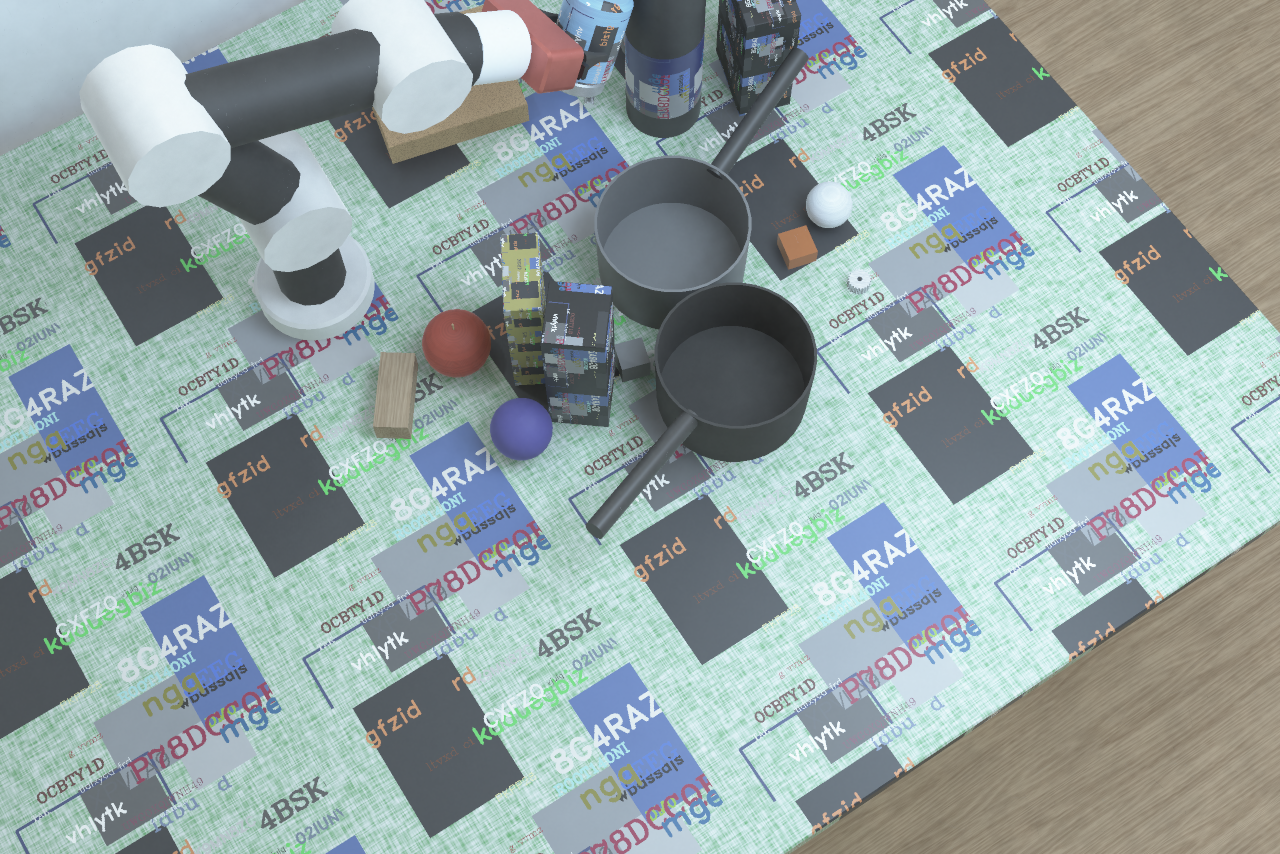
| depth at the box @ x=755, y=45 | 6.5 ft |
| depth to the gear @ x=859, y=281 | 6.5 ft |
| point x=331, y=283 camera distance | 6.3 ft |
| the cube @ x=632, y=359 depth (from camera) | 6.3 ft |
| the jar @ x=595, y=36 depth estimate | 6.0 ft |
| depth reading for point x=233, y=124 | 5.3 ft |
